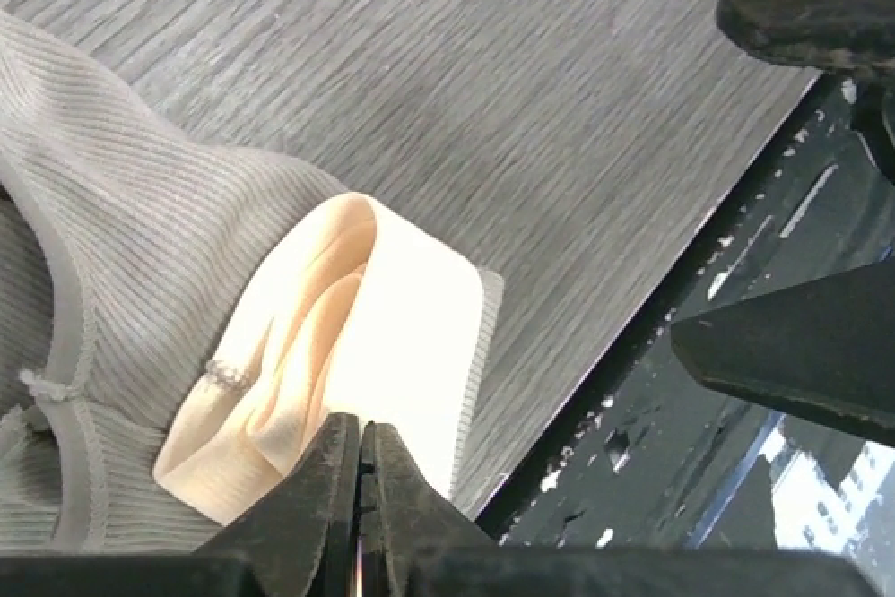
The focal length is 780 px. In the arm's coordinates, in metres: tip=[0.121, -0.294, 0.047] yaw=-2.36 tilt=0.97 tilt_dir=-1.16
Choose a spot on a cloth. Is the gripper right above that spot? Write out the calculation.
Cloth: at (361, 325)
Going straight down, the gripper lands at: (290, 422)
Offset right in the picture: about -0.002 m
Offset up in the picture: about 0.020 m
Picture right, in the arm's axes = (cos(yaw), sin(yaw)) = (cos(-2.36), sin(-2.36)) = (-0.710, -0.704)
Picture up, in the arm's axes = (-sin(yaw), cos(yaw)) = (0.704, -0.710)
Move = offset right * picture right + offset up * picture up = -0.002 * (-0.710, -0.704) + 0.020 * (0.704, -0.710) = (0.015, -0.013) m
Target = tip + move = (0.121, -0.294) + (0.015, -0.013) = (0.136, -0.307) m
Length of the move = sqrt(0.015^2 + (-0.013)^2) = 0.01985 m
Lined up (within 0.02 m)? 0.01985 < 0.02, so yes
